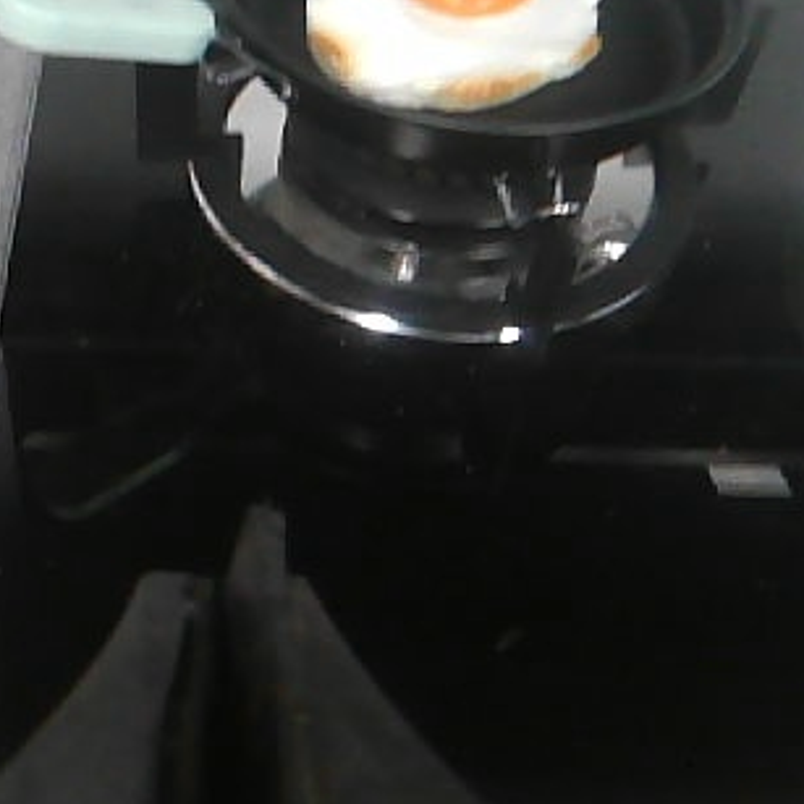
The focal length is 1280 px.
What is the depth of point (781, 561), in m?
0.355
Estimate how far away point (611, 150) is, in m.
0.361
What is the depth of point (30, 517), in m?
0.352
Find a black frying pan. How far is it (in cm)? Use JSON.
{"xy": [674, 24], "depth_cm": 40.4}
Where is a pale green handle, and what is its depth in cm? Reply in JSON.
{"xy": [58, 11], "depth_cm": 32.1}
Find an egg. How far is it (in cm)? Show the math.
Location: (430, 14)
Edges: (307, 18), (595, 18)
Apparent size = 595 - 307 = 288 px
Actual size ≈ 9.1 cm
Distance from the camera = focal length × actual size / apparent size = 1280 × 9.1 / 288 = 40.4 cm
